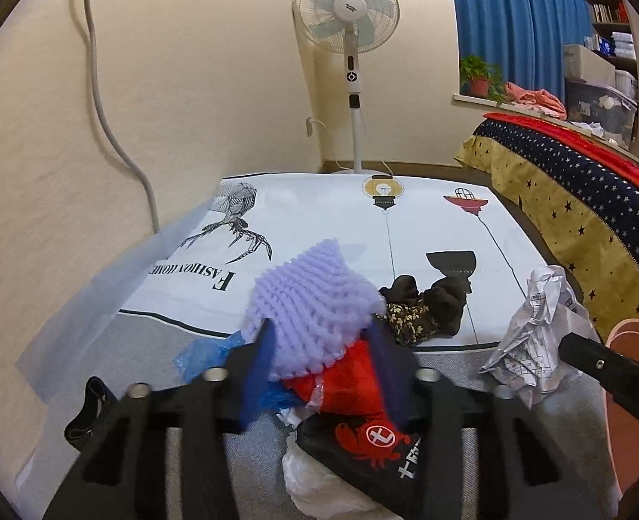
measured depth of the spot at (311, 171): 121.8 cm
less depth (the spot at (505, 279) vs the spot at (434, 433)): the spot at (434, 433)
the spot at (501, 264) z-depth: 23.8 cm
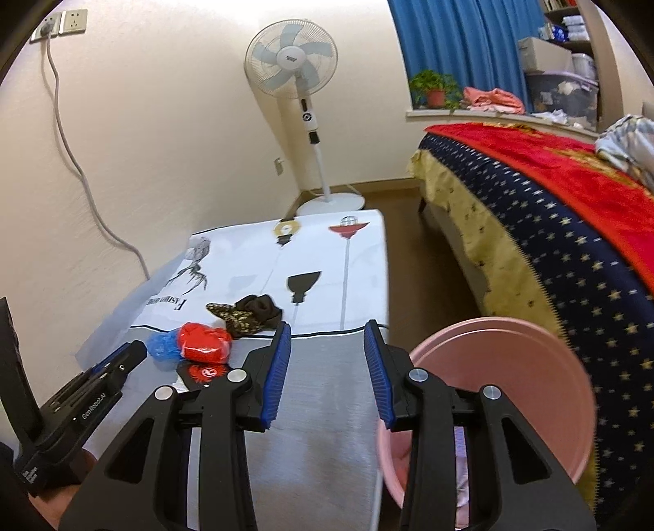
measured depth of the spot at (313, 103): 122.6 cm
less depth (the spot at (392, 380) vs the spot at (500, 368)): the spot at (392, 380)
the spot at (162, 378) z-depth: 27.4 cm
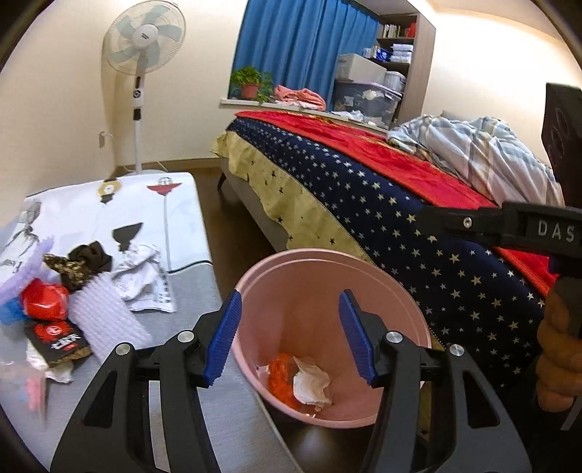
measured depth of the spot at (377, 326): 8.2 cm
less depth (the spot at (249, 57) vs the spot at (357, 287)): the spot at (357, 287)
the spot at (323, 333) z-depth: 39.7 cm
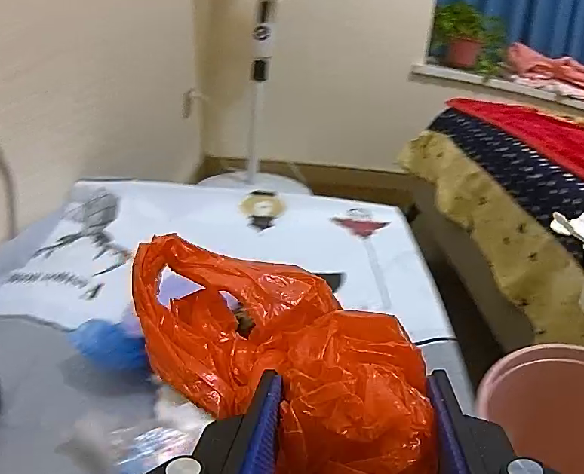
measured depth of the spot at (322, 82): 160.2 cm
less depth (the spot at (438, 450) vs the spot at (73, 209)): the spot at (438, 450)
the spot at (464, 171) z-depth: 94.6 cm
